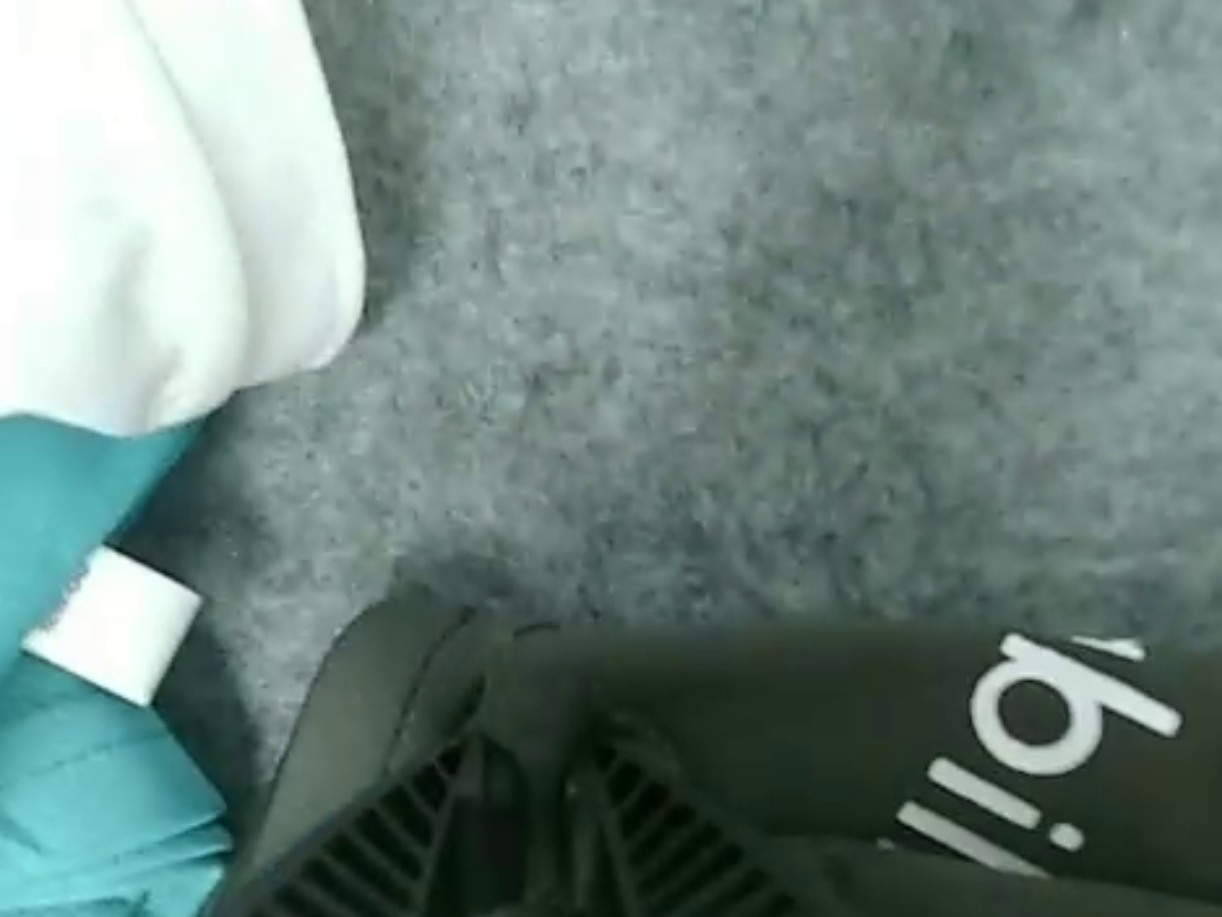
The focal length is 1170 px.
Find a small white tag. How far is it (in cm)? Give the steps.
Pixel: (118, 623)
Endpoints: (85, 677), (142, 563)
Span in pixels = sqrt((142 - 85)^2 + (677 - 563)^2) = 127 px
Actual span ≈ 1.3 cm
Distance = focal length * actual span / span in pixels = 1170 * 1.3 / 127 = 12.0 cm
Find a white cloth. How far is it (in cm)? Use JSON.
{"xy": [61, 194], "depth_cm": 10.6}
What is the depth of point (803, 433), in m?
0.144
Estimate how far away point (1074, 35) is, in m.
0.144
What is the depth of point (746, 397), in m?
0.145
